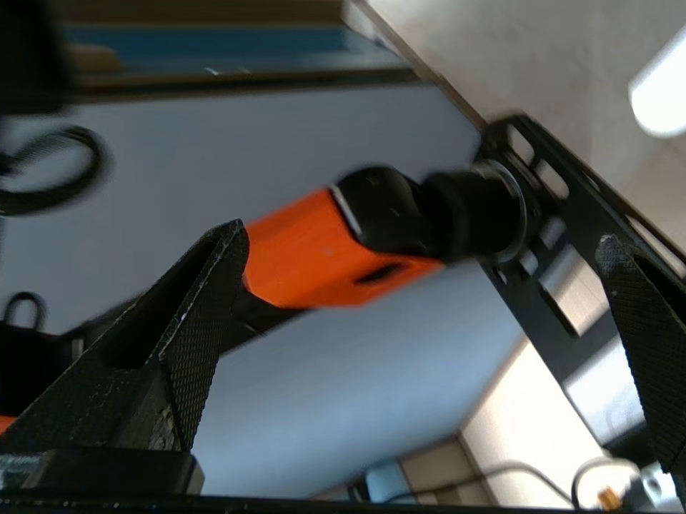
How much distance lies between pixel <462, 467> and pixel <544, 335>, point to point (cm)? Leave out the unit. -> 157.2
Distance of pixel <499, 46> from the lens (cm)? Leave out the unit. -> 126.3
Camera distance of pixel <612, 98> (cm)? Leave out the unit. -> 94.8
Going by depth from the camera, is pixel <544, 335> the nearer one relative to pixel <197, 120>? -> yes
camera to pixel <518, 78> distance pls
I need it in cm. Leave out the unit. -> 121.3
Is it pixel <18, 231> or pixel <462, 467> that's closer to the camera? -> pixel <18, 231>
